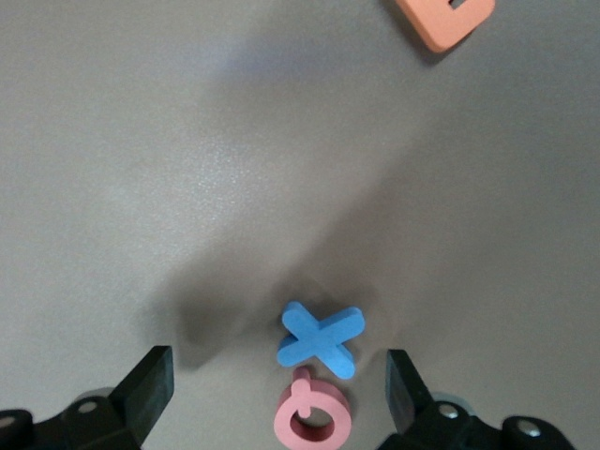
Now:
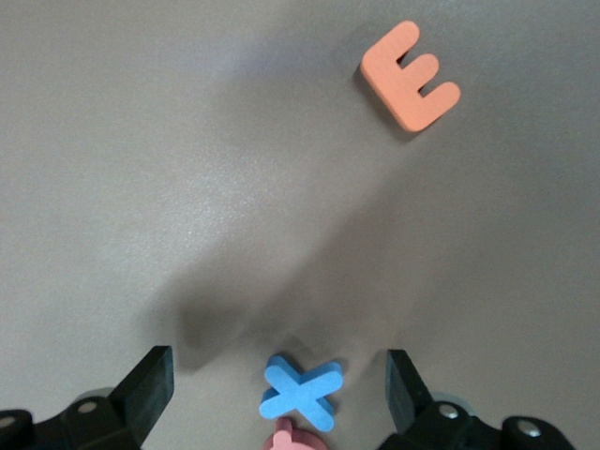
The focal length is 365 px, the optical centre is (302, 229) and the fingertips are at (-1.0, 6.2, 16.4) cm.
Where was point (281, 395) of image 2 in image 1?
[300, 341]
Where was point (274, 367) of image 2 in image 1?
[292, 312]
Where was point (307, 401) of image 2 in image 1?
[326, 347]
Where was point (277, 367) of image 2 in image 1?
[295, 311]
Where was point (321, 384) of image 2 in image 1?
[341, 329]
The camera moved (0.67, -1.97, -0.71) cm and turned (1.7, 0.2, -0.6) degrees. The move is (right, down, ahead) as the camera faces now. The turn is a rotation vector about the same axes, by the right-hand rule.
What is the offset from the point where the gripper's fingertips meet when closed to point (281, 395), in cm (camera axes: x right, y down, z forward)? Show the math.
Match in image 1: (300, 341)
Lens distortion: small
With the camera's turn undone = (300, 341) rotated by (-1.7, -0.2, 0.6) degrees = (297, 353)
Shift in y = 353 − 395 = -42 px
Pixels from centre = 353 − 229 = 124 px
Depth = (focal length × move down − pixels from centre × move ahead) ÷ shift = (365 × (-1.97) − 124 × (-0.71)) ÷ (-42) = (-719.05 − (-88.04)) ÷ (-42) = -631.01 ÷ (-42) = 15.0 cm
Right of the camera = (x − centre x) × depth ÷ focal length = (281 − 302) × 15.0 ÷ 365 = -0.9 cm
Down from the camera = (y − centre y) × depth ÷ focal length = (395 − 229) × 15.0 ÷ 365 = 6.8 cm
Offset = (right, down, depth) − fingertips = (-0.9, 6.8, 15.0) − (-1.0, 6.2, 16.4) = (0.1, 0.6, -1.4) cm
Between the fingers? yes
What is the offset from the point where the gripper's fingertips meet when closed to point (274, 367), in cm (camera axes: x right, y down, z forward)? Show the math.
Match in image 1: (292, 312)
Lens distortion: small
With the camera's turn undone = (292, 312) rotated by (-1.7, -0.2, 0.6) degrees = (290, 323)
Shift in y = 323 − 367 = -44 px
Pixels from centre = 323 − 229 = 94 px
Depth = (focal length × move down − pixels from centre × move ahead) ÷ shift = (365 × (-1.97) − 94 × (-0.71)) ÷ (-44) = (-719.05 − (-66.74)) ÷ (-44) = -652.31 ÷ (-44) = 14.8 cm
Right of the camera = (x − centre x) × depth ÷ focal length = (274 − 302) × 14.8 ÷ 365 = -1.1 cm
Down from the camera = (y − centre y) × depth ÷ focal length = (367 − 229) × 14.8 ÷ 365 = 5.6 cm
Offset = (right, down, depth) − fingertips = (-1.1, 5.6, 14.8) − (-1.0, 6.2, 16.4) = (-0.1, -0.6, -1.6) cm
Between the fingers? yes
